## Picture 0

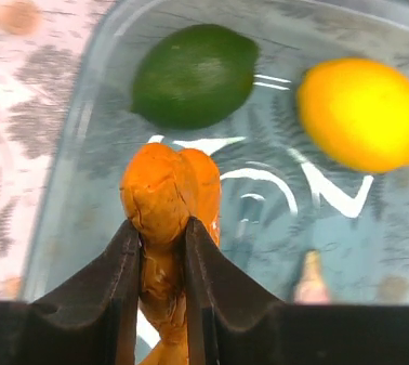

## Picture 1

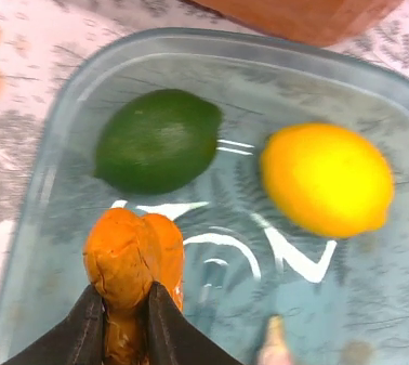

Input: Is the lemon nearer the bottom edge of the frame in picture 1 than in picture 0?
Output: yes
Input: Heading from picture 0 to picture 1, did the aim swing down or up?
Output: up
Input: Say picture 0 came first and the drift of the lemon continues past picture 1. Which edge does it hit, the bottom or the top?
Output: the bottom
